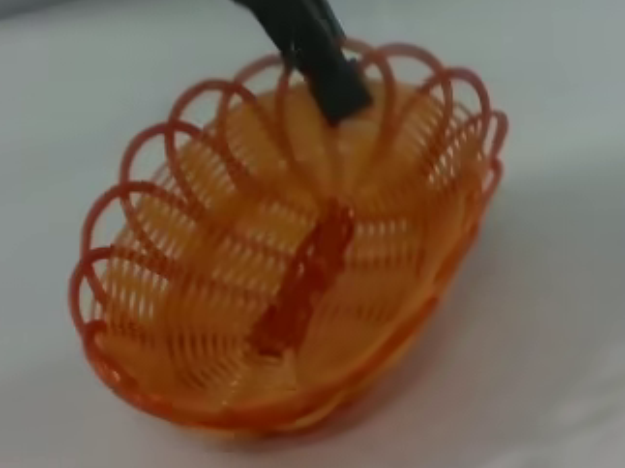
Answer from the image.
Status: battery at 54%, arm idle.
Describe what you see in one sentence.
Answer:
An orange oval basket with a looped rim and a red strip along its middle sits on a pale surface, with a dark gripper-like part reaching in from the top.
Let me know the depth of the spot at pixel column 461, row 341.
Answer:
40.6cm
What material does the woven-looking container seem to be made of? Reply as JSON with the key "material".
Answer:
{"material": "plastic"}
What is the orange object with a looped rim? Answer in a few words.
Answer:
An oval basket
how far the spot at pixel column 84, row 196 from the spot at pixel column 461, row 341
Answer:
23.5cm
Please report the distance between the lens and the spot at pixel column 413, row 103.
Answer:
44.0cm
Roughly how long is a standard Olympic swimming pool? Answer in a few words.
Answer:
50 metres
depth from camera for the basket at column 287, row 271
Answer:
42.6cm
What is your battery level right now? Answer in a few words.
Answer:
54%
